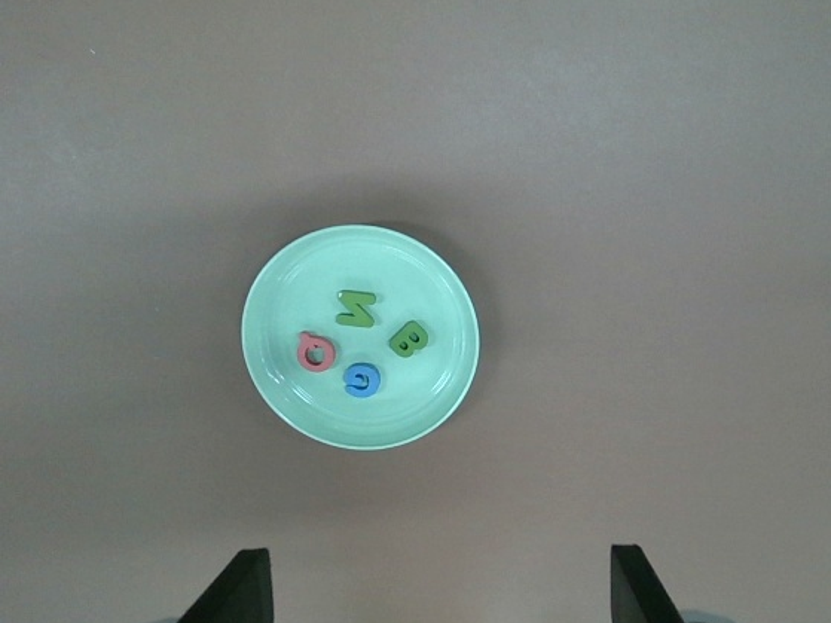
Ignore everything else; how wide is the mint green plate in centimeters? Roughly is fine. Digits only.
20

